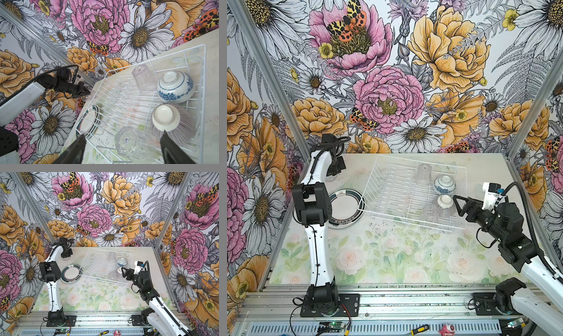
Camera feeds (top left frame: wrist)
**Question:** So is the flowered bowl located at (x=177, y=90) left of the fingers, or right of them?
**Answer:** right

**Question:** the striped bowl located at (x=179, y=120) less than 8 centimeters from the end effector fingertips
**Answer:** no

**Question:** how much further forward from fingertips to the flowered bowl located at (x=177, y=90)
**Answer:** 17.0 centimeters

